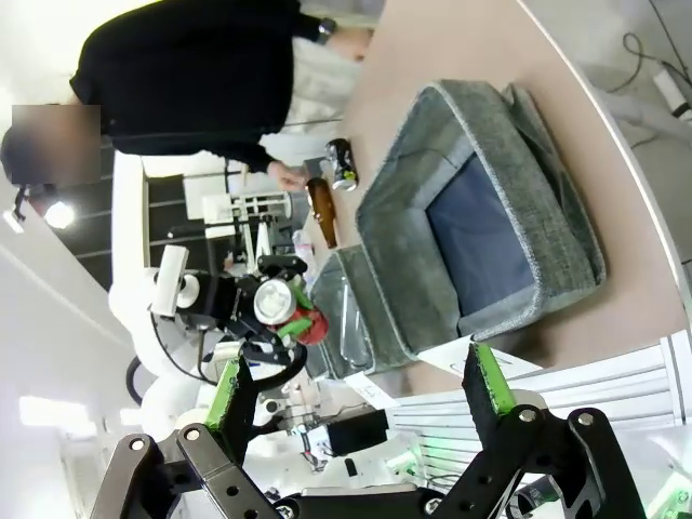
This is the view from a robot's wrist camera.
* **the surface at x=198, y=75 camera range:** 725 millimetres
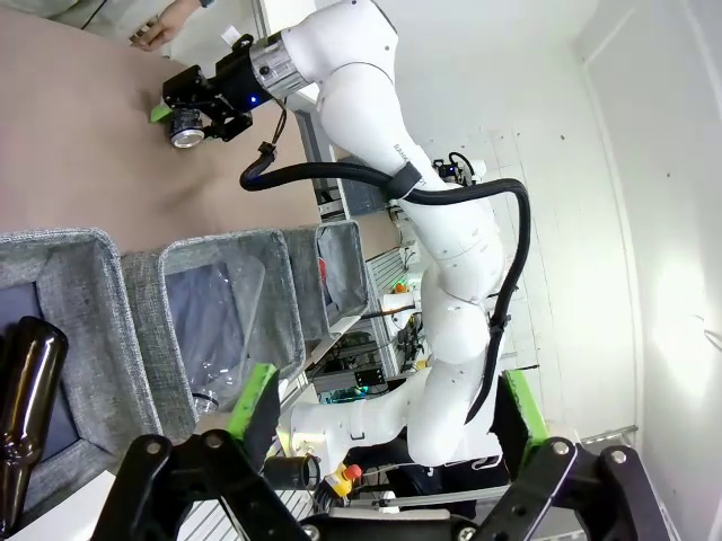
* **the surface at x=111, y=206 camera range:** 484 millimetres
